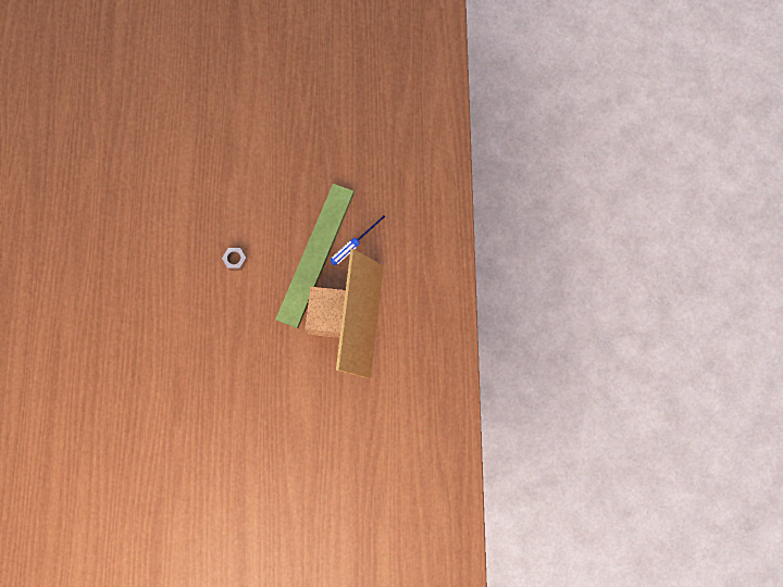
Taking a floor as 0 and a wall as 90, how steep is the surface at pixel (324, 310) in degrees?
0
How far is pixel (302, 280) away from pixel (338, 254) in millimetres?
68
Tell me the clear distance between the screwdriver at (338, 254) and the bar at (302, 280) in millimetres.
6
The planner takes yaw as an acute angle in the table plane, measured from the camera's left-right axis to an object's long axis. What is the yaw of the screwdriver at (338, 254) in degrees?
43
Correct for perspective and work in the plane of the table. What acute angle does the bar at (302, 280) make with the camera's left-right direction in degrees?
69
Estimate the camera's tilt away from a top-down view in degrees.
12
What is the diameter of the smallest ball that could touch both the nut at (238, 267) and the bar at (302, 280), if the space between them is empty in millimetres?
79
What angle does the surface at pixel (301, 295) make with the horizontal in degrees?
1
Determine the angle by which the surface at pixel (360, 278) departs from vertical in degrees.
28
